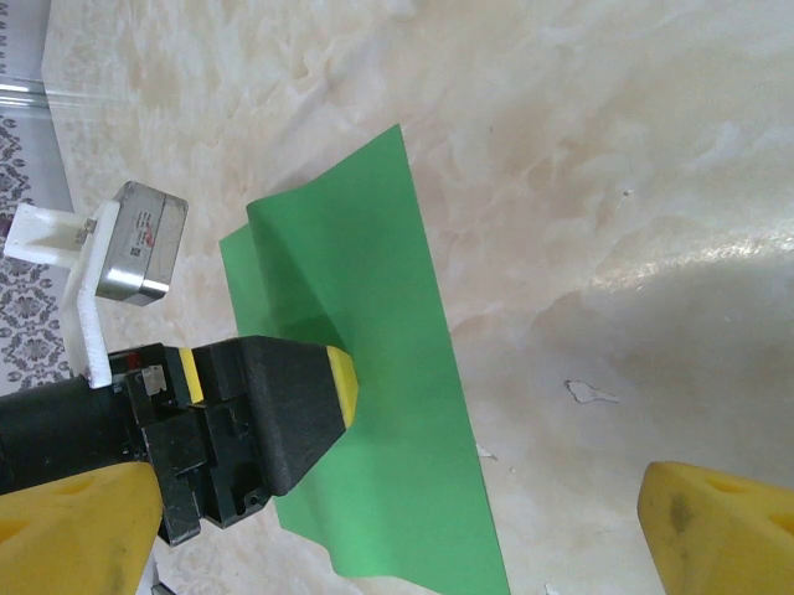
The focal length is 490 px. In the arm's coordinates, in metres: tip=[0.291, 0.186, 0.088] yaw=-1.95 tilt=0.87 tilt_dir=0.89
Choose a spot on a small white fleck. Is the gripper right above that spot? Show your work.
Small white fleck: pixel (589, 393)
Where the gripper would land: (598, 382)
Offset right in the picture ≈ -0.003 m
Offset up in the picture ≈ -0.004 m
Picture right, in the arm's axes = (cos(yaw), sin(yaw)) = (cos(-1.95), sin(-1.95)) = (-0.370, -0.929)
Picture up, in the arm's axes = (-sin(yaw), cos(yaw)) = (0.929, -0.370)
Move = offset right * picture right + offset up * picture up = -0.003 * (-0.370, -0.929) + (-0.004) * (0.929, -0.370) = (-0.003, 0.004) m
Target = tip + move = (0.291, 0.186) + (-0.003, 0.004) = (0.288, 0.190) m
Distance to move = sqrt((-0.003)^2 + 0.004^2) = 0.005 m
Lined up (within 0.02 m)? 0.005 < 0.02, so yes
